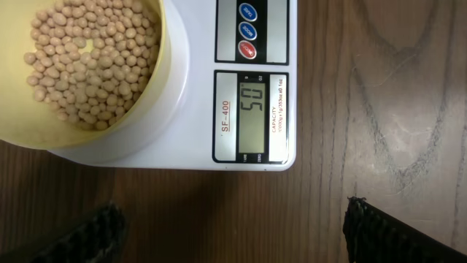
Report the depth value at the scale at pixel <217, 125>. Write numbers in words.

seventeen centimetres

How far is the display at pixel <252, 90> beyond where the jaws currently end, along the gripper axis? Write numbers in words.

ten centimetres

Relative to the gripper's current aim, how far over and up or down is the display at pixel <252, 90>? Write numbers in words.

right: one centimetre, up: two centimetres

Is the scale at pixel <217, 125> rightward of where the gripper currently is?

no

